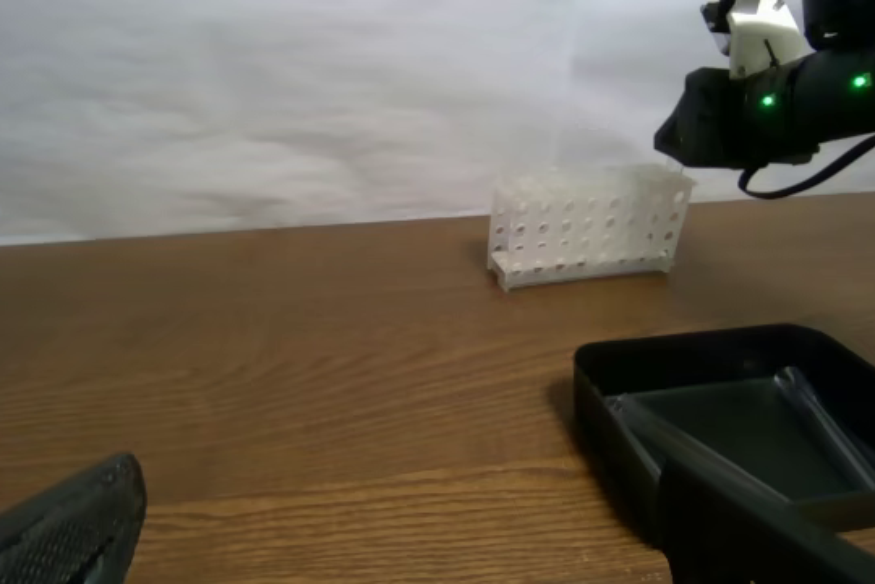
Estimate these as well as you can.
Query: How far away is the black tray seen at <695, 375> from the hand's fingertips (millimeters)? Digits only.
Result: 345
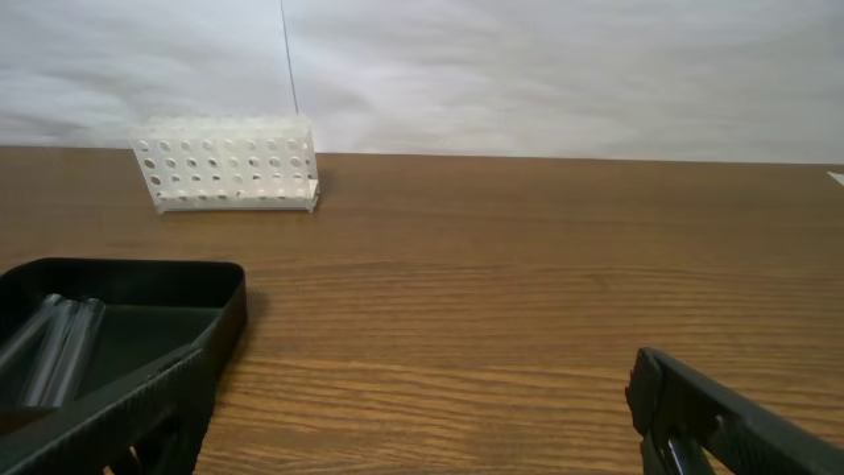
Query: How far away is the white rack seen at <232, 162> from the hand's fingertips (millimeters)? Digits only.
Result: 422
